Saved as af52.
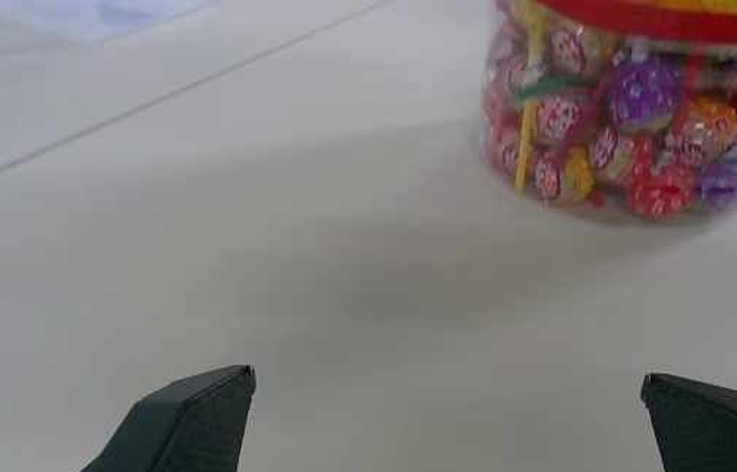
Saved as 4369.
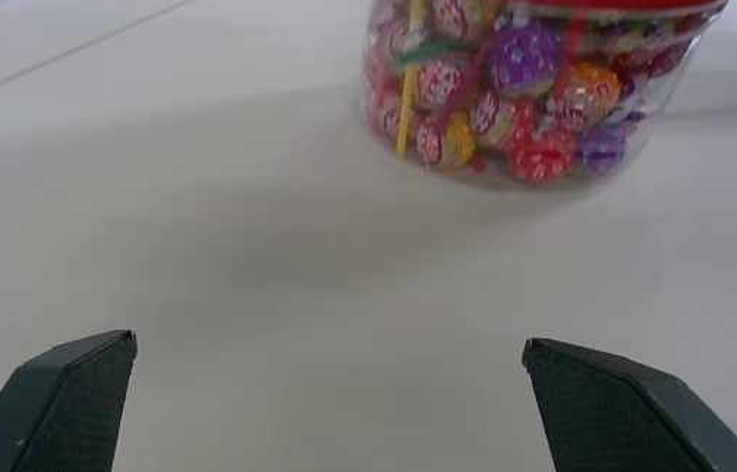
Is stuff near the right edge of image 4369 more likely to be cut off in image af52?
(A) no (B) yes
(B) yes
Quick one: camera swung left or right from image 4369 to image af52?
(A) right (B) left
(B) left
